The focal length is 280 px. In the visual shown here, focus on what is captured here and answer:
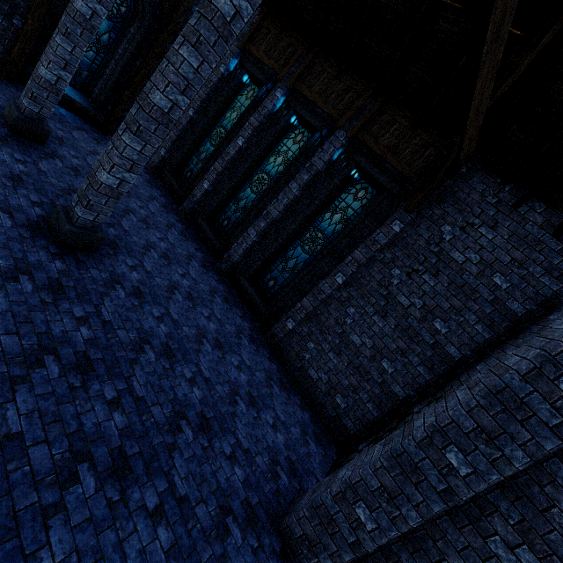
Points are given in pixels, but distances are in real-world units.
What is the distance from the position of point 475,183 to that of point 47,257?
8915 millimetres

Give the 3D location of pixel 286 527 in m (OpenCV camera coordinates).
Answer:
(0.07, 3.78, 4.32)

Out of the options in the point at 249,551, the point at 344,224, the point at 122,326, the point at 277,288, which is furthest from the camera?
the point at 277,288

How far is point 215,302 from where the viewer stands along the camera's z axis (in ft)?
26.3

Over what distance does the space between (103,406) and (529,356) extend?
216 inches

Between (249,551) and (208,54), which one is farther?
(208,54)

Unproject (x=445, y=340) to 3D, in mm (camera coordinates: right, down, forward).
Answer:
(3756, 1360, 6445)

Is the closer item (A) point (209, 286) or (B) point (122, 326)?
(B) point (122, 326)

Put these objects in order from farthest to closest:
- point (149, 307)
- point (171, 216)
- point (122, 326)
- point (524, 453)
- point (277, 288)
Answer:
point (171, 216)
point (277, 288)
point (149, 307)
point (122, 326)
point (524, 453)

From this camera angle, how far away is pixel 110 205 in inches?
210

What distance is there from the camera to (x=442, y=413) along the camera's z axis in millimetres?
3740

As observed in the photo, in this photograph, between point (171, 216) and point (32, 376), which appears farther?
point (171, 216)

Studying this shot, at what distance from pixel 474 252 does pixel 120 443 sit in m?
7.55

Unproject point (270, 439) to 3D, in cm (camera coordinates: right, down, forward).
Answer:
(-22, 320, 571)

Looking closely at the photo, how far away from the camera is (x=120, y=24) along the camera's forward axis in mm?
9516

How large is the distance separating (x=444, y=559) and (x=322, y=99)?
10298 mm

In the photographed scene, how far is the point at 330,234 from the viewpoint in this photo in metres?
8.44

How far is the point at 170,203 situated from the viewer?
10875 mm

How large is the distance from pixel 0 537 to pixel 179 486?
1.81 meters

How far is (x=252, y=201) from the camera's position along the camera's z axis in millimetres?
9859

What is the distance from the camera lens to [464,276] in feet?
21.0

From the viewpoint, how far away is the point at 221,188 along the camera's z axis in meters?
10.3

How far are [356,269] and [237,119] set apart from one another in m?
7.05
